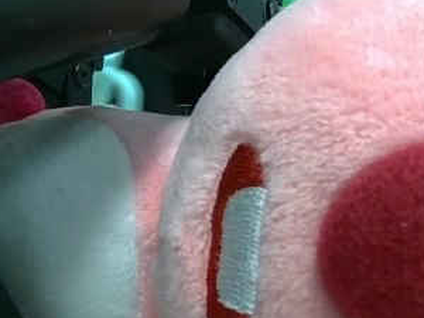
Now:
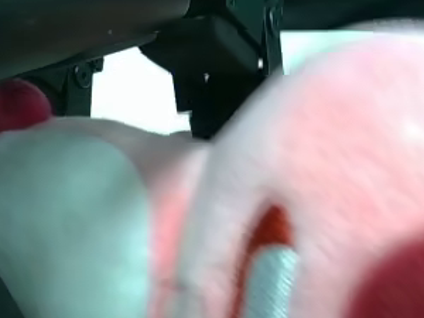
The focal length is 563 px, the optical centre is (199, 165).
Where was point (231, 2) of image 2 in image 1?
on the gripper
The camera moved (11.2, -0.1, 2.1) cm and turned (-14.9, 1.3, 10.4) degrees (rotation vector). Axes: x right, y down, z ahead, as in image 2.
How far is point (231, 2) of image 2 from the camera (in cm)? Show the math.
In image 1: it moves with the camera, so can't triangulate
Estimated depth ≈ 11.0 cm
